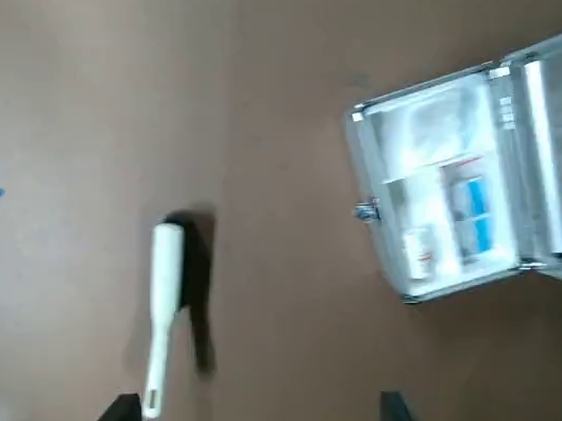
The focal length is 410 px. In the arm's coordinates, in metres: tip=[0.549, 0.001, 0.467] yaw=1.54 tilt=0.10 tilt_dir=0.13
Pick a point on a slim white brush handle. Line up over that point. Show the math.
Slim white brush handle: pixel (169, 235)
Where the gripper would land: (276, 221)
Error right in the image ≈ -0.143 m
Error up in the image ≈ -0.008 m
Image right, in the arm's axes = (cos(yaw), sin(yaw)) = (cos(1.54), sin(1.54)) = (0.031, 1.000)
Image up, in the arm's axes = (-sin(yaw), cos(yaw)) = (-1.000, 0.031)
Move = error right × image right + error up × image up = -0.143 × (0.031, 1.000) + (-0.008) × (-1.000, 0.031) = (0.004, -0.143) m
Target = tip + move = (0.549, 0.001) + (0.004, -0.143) = (0.553, -0.142) m
Distance to move = √(0.004² + (-0.143)²) = 0.143 m
Lined up before the move (within 0.02 m)? 0.143 ≥ 0.02, so no
